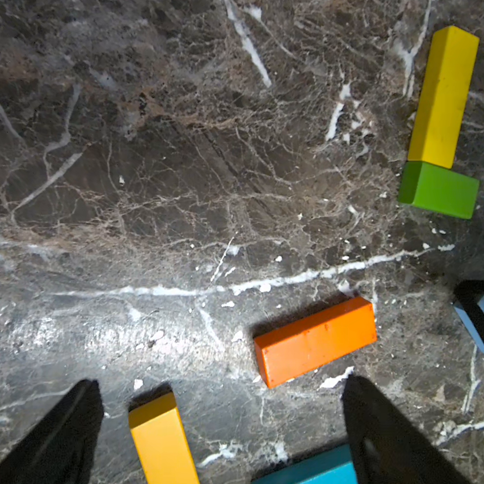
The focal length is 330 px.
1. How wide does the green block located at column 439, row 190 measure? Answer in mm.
Approx. 31 mm.
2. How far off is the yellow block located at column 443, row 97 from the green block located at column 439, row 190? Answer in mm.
Approx. 62 mm.
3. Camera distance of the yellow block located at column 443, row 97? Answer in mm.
Approx. 231 mm.
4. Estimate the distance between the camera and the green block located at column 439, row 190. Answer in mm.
Approx. 238 mm.
